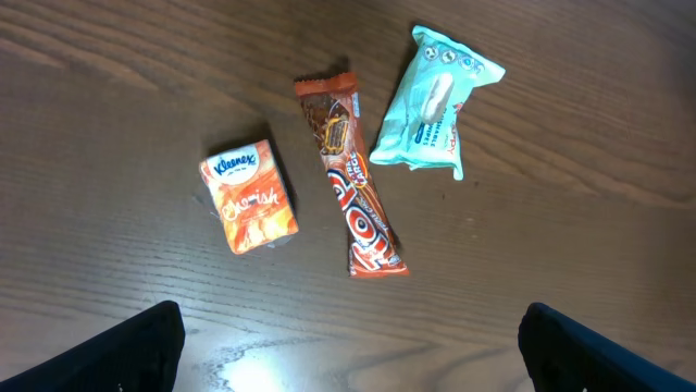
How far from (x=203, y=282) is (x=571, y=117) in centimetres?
39.4

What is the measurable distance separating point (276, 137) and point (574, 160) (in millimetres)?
313

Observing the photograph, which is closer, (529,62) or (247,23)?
(247,23)

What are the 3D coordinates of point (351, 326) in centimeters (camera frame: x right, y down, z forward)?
(0.1, 11.7, 32.1)

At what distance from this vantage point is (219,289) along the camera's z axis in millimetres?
287

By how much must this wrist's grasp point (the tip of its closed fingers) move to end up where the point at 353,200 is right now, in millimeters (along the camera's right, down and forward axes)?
(3, -31, 188)

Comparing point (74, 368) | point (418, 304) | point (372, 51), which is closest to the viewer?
point (74, 368)

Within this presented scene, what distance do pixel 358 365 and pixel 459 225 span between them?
0.162 metres

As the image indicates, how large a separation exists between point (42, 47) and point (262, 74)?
149 mm

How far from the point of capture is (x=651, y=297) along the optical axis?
423 millimetres

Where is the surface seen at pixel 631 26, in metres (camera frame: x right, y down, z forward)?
(0.308, -0.187, 0.385)

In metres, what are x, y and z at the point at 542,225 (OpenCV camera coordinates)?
(0.201, 0.030, 0.371)

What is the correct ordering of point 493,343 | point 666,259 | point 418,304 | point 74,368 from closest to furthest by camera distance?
point 74,368 < point 418,304 < point 493,343 < point 666,259

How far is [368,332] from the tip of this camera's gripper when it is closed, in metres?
0.248

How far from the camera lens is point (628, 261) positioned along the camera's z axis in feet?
1.340

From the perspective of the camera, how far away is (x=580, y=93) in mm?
372

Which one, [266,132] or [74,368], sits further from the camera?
[266,132]

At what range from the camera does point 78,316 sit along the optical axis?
262 mm

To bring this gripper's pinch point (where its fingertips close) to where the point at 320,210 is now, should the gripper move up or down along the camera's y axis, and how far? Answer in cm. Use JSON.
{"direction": "up", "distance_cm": 2.2}

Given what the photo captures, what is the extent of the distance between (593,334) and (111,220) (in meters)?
0.299

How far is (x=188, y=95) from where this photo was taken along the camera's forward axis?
271 mm

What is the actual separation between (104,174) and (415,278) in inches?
10.71

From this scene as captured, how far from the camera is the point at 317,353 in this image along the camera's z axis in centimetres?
31.4

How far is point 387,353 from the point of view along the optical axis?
1.092ft

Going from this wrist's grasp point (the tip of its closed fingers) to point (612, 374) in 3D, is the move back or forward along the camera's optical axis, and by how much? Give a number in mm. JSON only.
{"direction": "back", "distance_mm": 32}

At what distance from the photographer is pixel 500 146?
350 mm

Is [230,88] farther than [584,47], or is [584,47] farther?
[584,47]
